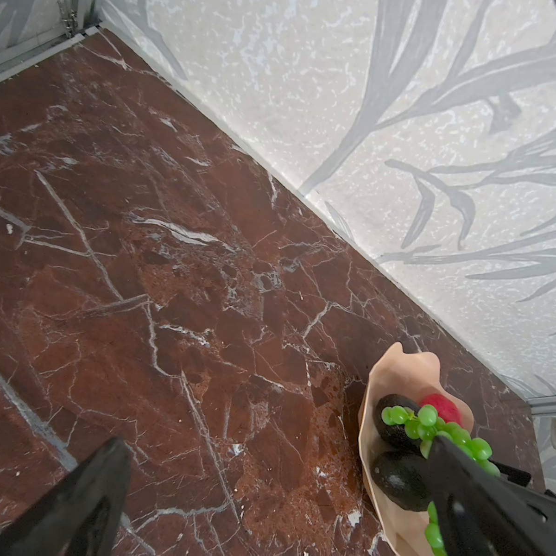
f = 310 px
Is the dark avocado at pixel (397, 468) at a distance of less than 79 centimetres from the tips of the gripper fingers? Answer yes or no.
Yes.
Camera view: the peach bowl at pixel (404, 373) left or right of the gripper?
Right.
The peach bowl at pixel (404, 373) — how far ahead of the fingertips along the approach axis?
Roughly 28.6 centimetres.
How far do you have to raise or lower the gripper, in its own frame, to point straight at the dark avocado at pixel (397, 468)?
Down by 26.9 centimetres.
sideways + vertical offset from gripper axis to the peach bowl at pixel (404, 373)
Right by 18.7 centimetres, down by 23.8 centimetres.
